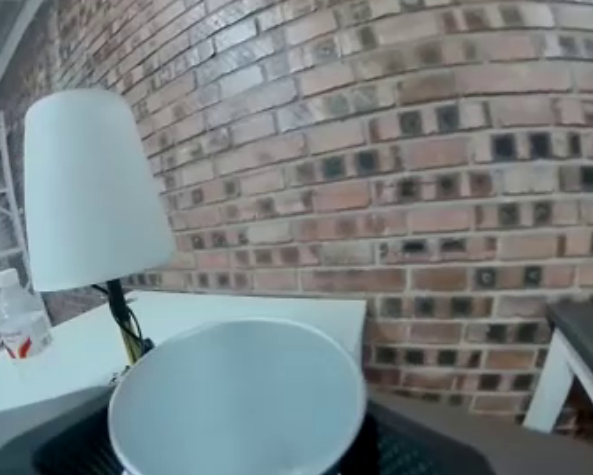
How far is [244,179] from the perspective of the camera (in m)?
0.622

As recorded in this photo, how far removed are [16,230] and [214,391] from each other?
2.085 metres

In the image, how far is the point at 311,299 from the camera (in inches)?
24.56

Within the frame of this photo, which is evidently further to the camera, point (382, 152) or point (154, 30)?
point (154, 30)

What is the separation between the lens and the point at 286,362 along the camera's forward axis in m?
0.087

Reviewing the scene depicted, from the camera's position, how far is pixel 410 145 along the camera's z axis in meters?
0.496

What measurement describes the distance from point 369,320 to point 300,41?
0.621 m

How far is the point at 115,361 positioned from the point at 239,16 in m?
0.814

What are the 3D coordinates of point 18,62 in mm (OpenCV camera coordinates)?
(-1611, -1169, 918)

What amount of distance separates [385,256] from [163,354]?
524 millimetres

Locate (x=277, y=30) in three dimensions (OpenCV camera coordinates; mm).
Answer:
(-20, -457, 518)

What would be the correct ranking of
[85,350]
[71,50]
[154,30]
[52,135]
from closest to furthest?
[52,135], [85,350], [154,30], [71,50]

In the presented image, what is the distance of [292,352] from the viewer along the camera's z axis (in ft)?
0.289

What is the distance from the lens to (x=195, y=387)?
8.2cm

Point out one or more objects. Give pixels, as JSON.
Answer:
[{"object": "cup", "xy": [237, 435]}]

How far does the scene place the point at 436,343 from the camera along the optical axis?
1.790 ft

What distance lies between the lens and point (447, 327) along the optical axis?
0.533m

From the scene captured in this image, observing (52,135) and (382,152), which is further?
(382,152)
